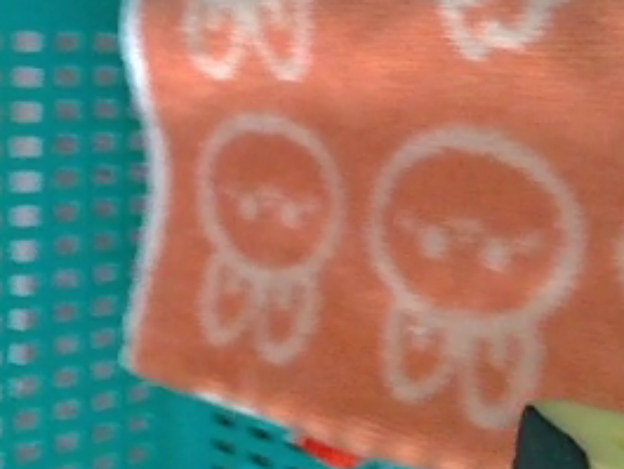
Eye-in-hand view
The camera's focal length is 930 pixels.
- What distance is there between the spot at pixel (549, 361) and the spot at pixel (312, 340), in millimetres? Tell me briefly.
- About 60 millimeters, straight-line.
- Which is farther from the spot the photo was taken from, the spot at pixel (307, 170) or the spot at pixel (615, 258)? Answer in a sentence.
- The spot at pixel (307, 170) sits farther back.
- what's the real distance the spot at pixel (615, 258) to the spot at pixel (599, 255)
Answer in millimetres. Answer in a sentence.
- I get 3 millimeters.
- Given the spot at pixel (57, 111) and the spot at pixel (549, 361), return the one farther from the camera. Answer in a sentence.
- That would be the spot at pixel (57, 111).
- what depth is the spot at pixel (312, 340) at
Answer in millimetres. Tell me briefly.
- About 245 millimeters.
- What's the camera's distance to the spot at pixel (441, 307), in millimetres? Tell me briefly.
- 225 millimeters.
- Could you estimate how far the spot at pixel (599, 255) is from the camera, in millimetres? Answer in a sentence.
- It's 206 millimeters away.
